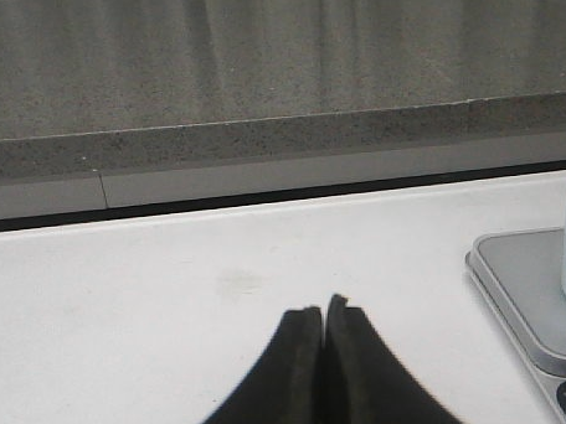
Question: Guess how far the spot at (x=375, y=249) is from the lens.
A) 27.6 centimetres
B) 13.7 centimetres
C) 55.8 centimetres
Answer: C) 55.8 centimetres

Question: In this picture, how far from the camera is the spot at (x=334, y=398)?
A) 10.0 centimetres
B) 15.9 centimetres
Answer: A) 10.0 centimetres

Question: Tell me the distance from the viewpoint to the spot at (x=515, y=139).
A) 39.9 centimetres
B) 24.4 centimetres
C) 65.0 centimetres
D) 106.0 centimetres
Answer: C) 65.0 centimetres

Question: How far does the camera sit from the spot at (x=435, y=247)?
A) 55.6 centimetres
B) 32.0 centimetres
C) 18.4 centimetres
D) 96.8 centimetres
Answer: A) 55.6 centimetres

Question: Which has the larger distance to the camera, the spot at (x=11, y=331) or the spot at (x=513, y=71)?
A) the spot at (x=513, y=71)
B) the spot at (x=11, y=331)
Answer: A) the spot at (x=513, y=71)

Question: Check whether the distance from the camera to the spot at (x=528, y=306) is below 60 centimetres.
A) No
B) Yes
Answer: B) Yes

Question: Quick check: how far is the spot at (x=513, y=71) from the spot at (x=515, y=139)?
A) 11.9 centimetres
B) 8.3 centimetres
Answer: B) 8.3 centimetres

